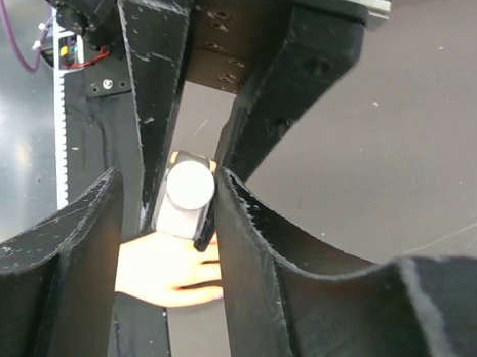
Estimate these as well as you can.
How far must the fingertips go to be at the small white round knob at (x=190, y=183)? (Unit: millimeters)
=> 17 millimetres
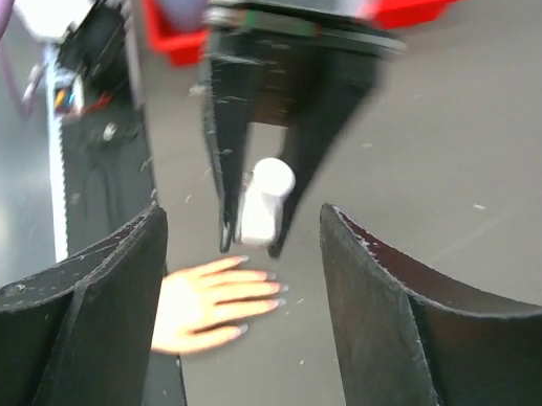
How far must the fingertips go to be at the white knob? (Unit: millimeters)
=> 27 millimetres
